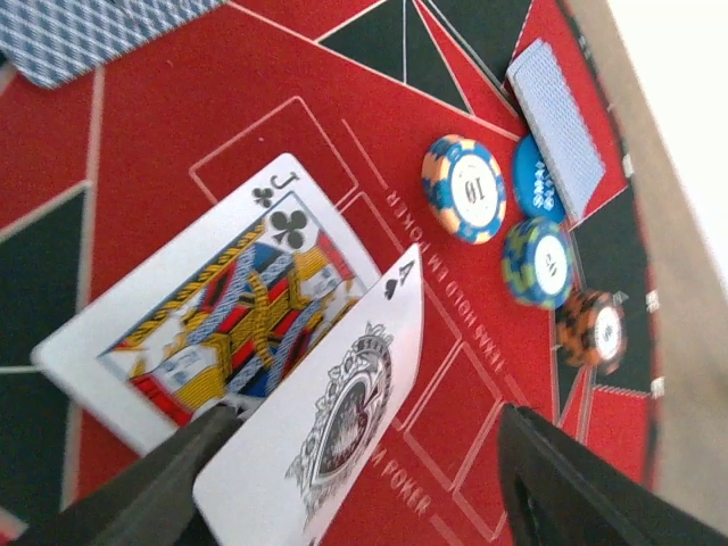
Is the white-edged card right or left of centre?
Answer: left
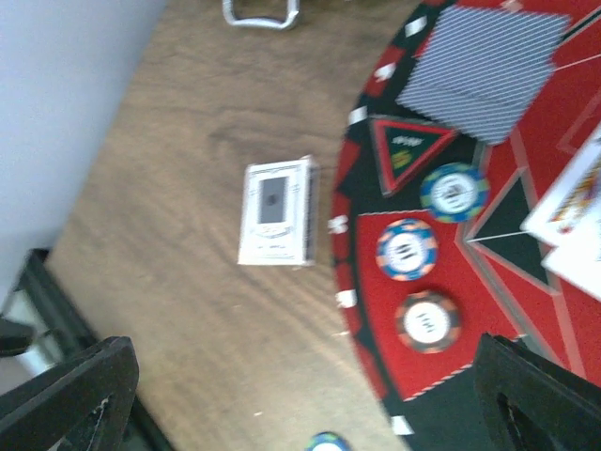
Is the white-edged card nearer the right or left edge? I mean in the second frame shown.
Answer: right
